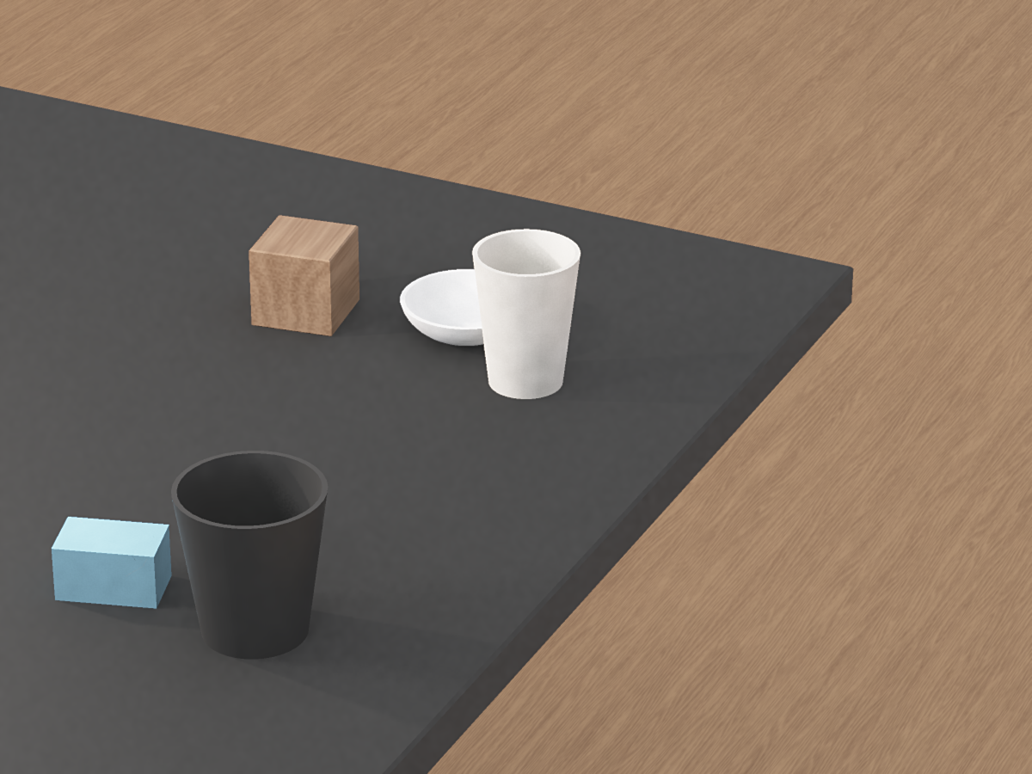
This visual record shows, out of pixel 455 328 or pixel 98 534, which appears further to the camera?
pixel 455 328

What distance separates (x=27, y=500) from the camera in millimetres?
2007

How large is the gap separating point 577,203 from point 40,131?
171.7 centimetres

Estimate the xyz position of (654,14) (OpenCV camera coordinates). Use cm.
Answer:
(19.2, -51.5, 468.3)

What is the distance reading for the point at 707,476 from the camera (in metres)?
3.552

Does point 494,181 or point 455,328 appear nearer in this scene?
point 455,328

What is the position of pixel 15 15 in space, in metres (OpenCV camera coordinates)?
(-0.690, -0.511, 4.671)

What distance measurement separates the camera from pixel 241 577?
5.978 ft

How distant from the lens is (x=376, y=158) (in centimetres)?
425.7

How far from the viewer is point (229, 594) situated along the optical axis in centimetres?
183.1

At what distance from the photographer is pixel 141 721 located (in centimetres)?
180.3

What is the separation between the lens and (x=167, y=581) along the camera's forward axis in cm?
192.3

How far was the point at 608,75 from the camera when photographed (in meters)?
4.494

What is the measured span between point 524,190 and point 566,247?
2.067m

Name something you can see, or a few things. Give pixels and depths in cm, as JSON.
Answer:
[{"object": "cube", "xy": [304, 275], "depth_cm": 217.7}, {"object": "block", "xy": [112, 562], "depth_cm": 189.2}]

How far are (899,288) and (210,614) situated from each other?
2194mm

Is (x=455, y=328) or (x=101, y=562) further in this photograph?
(x=455, y=328)

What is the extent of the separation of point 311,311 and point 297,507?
333 mm
